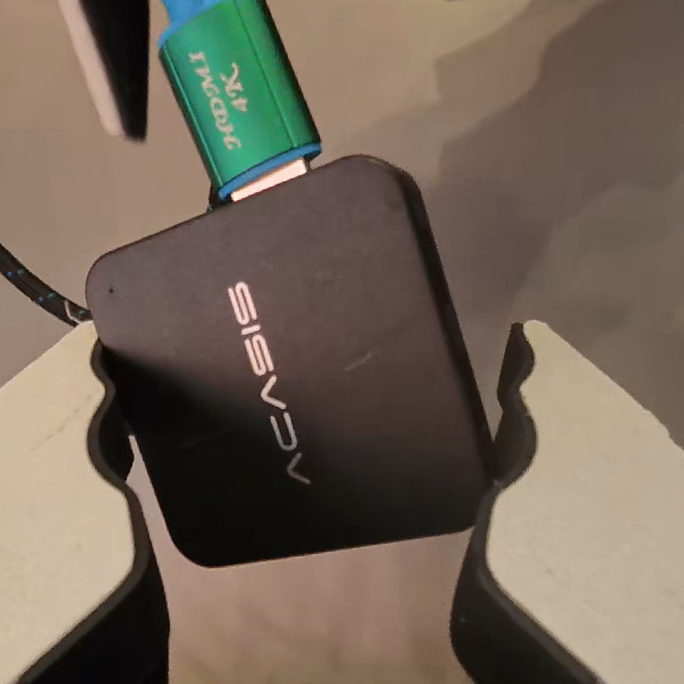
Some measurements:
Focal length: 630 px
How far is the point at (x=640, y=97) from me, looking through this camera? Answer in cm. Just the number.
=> 29.1
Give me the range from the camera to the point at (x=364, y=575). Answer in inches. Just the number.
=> 11.5
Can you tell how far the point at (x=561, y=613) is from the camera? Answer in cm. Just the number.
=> 6.7
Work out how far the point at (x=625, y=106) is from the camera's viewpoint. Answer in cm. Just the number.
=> 29.2
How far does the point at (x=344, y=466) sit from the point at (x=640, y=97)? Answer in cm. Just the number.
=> 26.3
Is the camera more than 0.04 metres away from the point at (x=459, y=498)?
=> Yes.
